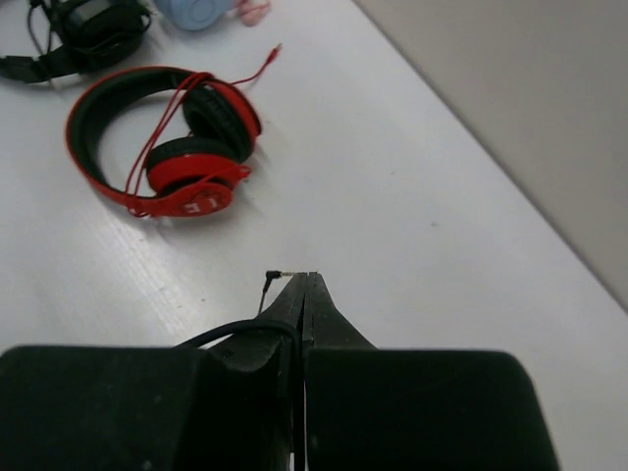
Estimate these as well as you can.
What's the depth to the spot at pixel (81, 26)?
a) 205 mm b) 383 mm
b) 383 mm
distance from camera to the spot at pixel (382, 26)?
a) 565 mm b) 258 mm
a) 565 mm
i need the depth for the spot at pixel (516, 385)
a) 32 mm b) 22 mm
a) 32 mm
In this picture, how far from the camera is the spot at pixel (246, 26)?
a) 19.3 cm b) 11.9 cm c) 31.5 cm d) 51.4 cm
d) 51.4 cm
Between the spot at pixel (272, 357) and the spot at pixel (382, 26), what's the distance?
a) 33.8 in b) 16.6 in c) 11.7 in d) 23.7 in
d) 23.7 in
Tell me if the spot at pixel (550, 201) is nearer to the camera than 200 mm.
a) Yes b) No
b) No
